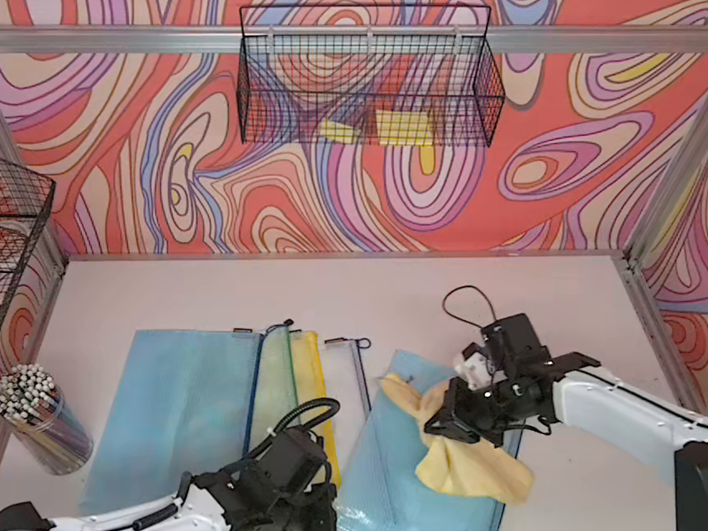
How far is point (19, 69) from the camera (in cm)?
95.8
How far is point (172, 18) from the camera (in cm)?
91.5
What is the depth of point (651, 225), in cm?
119.4
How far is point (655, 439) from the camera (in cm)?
53.6
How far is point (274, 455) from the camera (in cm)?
68.1
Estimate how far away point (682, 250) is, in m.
1.125
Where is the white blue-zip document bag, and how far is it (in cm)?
(348, 363), 106.8 cm
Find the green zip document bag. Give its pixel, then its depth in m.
(275, 394), 1.012 m
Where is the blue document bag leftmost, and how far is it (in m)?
(178, 407), 1.013 m
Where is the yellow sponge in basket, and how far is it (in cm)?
(407, 122), 93.0 cm
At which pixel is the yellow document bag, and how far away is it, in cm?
(307, 366), 105.2 cm
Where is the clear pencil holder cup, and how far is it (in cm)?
(29, 399), 80.9 cm
